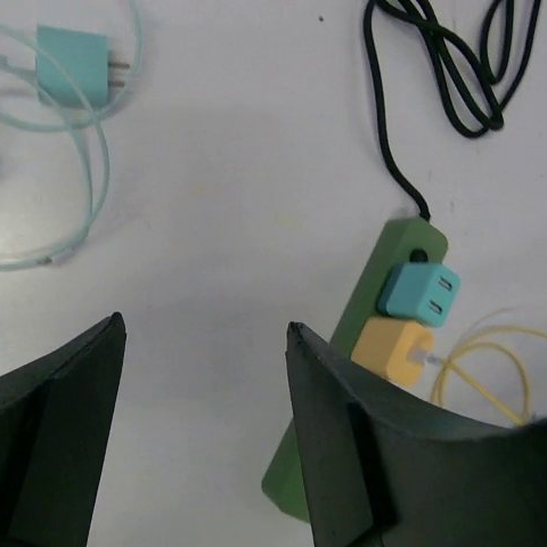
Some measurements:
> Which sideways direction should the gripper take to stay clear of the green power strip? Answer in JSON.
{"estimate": "left"}
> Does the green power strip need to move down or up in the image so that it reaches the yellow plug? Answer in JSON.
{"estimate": "down"}
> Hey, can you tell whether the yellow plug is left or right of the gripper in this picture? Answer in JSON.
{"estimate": "right"}
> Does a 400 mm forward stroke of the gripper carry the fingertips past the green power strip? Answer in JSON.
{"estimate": true}
